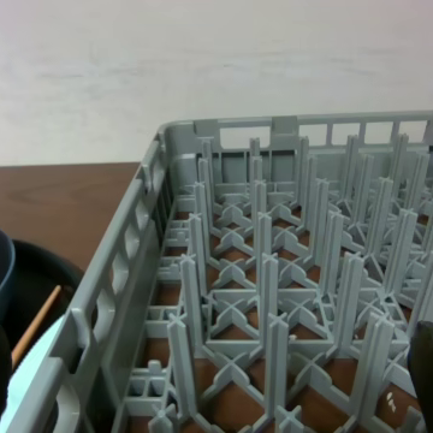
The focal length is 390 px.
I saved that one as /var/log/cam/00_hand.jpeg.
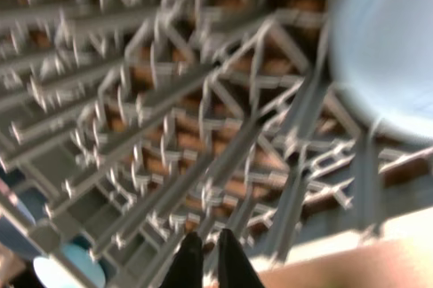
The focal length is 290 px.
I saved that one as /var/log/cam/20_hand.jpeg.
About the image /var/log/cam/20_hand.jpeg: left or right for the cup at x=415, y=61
right
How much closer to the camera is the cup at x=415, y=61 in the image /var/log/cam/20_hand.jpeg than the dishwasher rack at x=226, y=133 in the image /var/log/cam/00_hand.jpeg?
35.5 centimetres
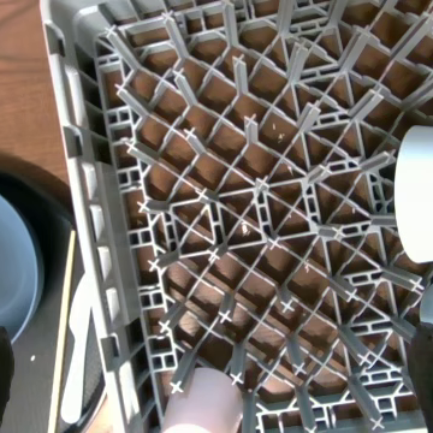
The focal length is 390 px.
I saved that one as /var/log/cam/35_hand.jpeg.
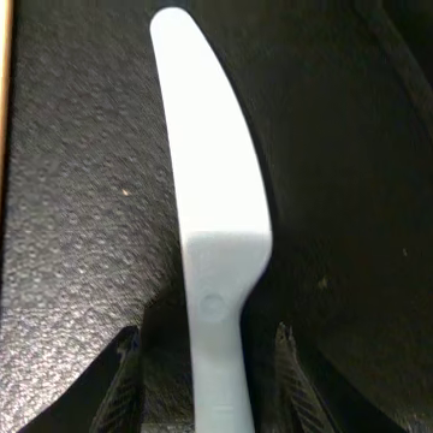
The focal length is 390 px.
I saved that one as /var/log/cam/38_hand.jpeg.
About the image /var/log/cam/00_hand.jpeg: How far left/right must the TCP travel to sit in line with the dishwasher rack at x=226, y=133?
right: 1.7 centimetres
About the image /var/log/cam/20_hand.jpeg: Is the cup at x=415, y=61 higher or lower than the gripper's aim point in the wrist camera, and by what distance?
up: 5.2 centimetres
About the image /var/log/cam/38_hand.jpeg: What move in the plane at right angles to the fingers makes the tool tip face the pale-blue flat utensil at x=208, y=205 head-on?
left: 0.0 centimetres, up: 3.2 centimetres
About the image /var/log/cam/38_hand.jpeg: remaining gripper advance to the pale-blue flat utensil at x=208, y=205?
about 1.9 centimetres
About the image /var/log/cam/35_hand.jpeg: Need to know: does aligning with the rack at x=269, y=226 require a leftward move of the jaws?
nope
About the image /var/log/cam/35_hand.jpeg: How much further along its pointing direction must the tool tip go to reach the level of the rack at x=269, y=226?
about 28.6 centimetres
